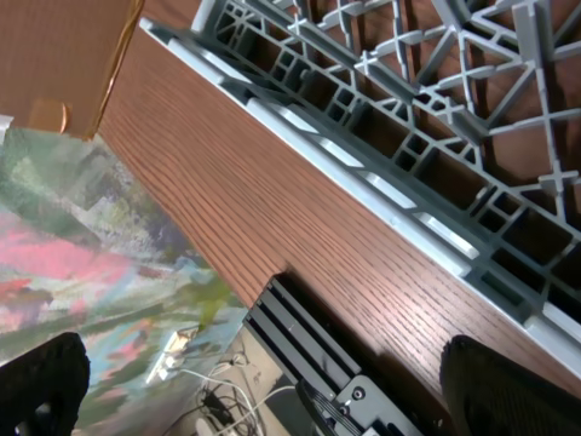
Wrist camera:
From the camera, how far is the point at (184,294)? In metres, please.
1.026
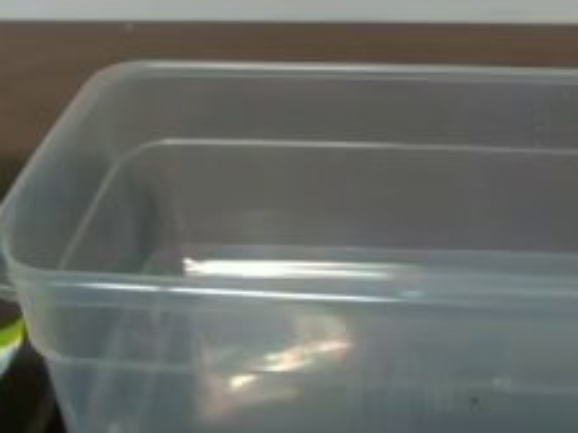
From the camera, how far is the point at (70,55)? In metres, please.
0.579
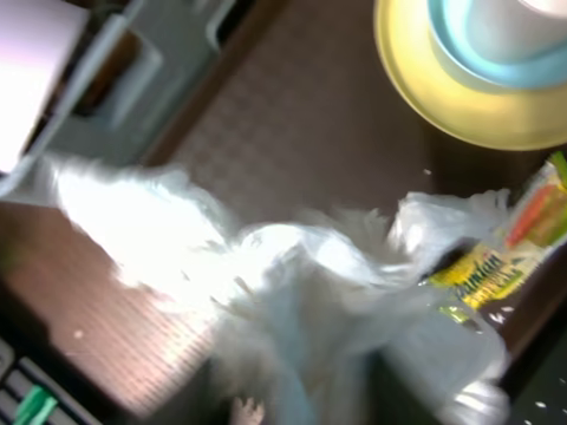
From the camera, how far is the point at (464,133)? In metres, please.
0.269
